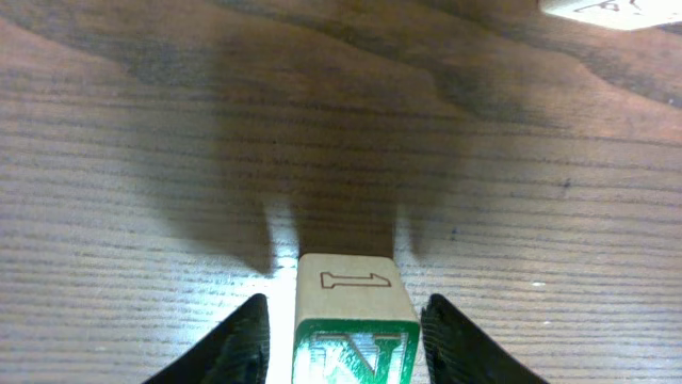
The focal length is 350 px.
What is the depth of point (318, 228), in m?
0.103
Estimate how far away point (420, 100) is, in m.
0.095
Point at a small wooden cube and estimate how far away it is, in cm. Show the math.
Position in the image: (356, 339)
Opposite edges: (295, 318), (417, 323)
Span in the image = √((417 - 295)² + (323 - 318)²) = 122 px
Actual span ≈ 2.8 cm
Depth = focal length · actual span / span in the image = 350 · 2.8 / 122 = 8.0 cm
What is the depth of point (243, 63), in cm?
8.7
